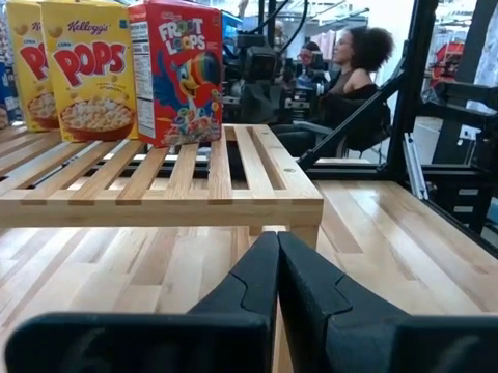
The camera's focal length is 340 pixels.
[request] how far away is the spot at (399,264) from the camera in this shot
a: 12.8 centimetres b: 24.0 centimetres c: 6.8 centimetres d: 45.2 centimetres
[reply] d
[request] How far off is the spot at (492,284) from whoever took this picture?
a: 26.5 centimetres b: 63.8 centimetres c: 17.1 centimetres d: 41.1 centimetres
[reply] d
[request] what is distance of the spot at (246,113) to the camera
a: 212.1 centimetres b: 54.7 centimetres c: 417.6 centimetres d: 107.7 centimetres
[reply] b
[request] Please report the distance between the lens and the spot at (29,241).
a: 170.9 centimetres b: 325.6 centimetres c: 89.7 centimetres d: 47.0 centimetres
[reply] d
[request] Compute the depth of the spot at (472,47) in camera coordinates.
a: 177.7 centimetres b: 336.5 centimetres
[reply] b
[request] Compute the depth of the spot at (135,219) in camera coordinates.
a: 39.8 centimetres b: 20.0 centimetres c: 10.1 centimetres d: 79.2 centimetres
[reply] b
